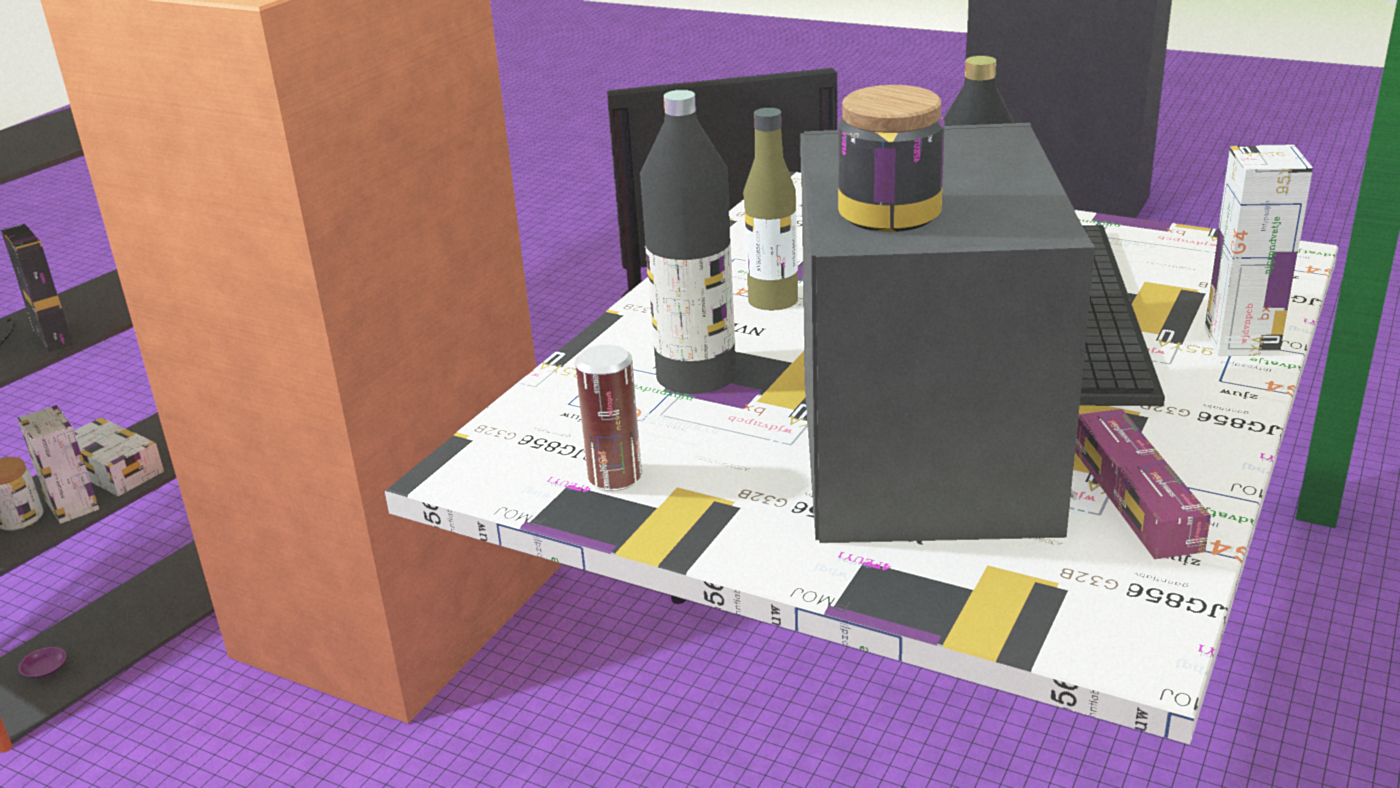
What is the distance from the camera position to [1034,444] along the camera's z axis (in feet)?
3.85

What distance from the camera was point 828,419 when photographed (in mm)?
1167

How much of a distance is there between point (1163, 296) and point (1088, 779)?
2.904 feet

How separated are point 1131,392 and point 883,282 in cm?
42.5

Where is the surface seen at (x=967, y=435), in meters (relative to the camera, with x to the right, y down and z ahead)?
(0.225, 0.035, 1.170)

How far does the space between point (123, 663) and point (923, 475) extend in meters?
1.83

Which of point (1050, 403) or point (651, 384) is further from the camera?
point (651, 384)

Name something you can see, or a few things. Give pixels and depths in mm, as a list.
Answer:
- bottle (688, 254): 1393 mm
- box (1257, 249): 1421 mm

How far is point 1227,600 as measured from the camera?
3.722 feet

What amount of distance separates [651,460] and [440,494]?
20.6cm

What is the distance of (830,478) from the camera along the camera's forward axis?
47.10 inches

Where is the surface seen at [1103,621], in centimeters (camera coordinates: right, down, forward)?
(32.5, 18.3, 112.0)

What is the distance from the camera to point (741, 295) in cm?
167.3

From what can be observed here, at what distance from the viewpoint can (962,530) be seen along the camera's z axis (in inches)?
48.00

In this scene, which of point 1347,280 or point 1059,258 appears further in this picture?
point 1347,280

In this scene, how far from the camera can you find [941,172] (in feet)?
3.69

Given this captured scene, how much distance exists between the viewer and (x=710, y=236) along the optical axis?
1.39 metres

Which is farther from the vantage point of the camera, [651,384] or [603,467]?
[651,384]
